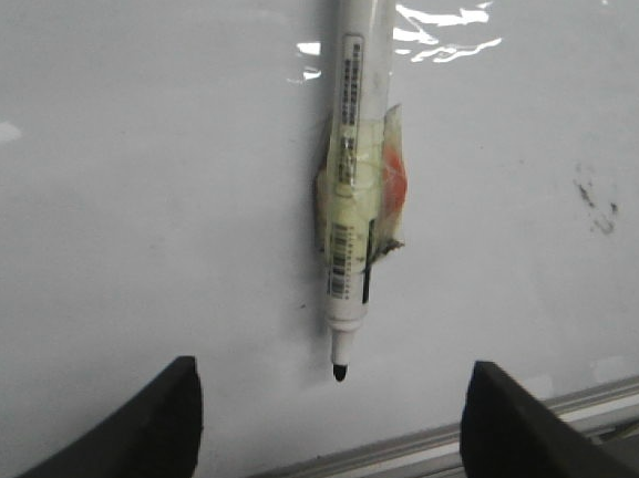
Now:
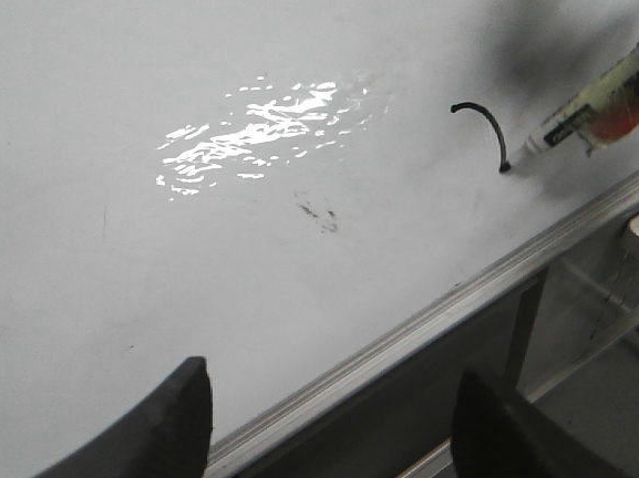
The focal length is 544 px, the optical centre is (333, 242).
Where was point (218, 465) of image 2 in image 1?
[359, 476]
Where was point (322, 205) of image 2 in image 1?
[607, 192]
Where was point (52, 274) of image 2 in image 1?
[239, 191]
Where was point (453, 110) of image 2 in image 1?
out of view
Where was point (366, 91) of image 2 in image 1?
out of view
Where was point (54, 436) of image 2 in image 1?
hidden
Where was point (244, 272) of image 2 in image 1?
[470, 255]
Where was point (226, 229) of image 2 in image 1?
[470, 191]
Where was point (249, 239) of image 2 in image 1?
[494, 213]
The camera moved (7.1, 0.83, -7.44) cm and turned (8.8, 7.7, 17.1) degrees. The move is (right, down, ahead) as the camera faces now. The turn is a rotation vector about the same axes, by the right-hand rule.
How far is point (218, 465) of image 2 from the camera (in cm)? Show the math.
Same point in image 1: (359, 476)
Lens distortion: small
With the camera's turn undone = (359, 476) rotated by (-8.8, -7.7, -17.1) degrees = (372, 571)
Shift in x = 372 - 218 = 154 px
Pixels from centre = 372 - 333 = 39 px
Depth = (focal length · move right - pixels from centre · move ahead) / shift = (544 · 7.1 - 39 · (-7.44)) / 154 = (3862.4 - (-290.16)) / 154 = 4152.56 / 154 = 27.0 cm
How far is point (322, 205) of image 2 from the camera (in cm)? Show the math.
Same point in image 1: (607, 192)
Lens distortion: small
With the camera's turn undone = (607, 192) rotated by (-8.8, -7.7, -17.1) degrees = (506, 212)
Shift in x = 506 - 322 = 184 px
Pixels from centre = 506 - 333 = 173 px
Depth = (focal length · move right - pixels from centre · move ahead) / shift = (544 · 7.1 - 173 · (-7.44)) / 184 = (3862.4 - (-1287.12)) / 184 = 5149.52 / 184 = 28.0 cm
